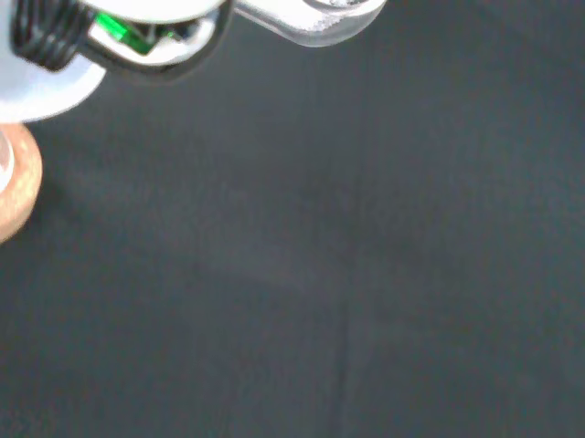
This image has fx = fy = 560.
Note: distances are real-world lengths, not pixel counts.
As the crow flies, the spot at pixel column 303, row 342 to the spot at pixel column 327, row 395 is 3.8 centimeters.
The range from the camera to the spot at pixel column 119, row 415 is 30.6 centimeters.
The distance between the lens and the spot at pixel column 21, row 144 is 30.2 centimeters.
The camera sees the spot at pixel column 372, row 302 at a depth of 42.2 centimeters.
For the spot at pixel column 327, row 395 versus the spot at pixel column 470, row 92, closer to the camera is the spot at pixel column 327, row 395.
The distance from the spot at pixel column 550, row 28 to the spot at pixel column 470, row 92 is 23.6 centimeters.
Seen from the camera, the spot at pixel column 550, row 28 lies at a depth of 73.0 centimeters.
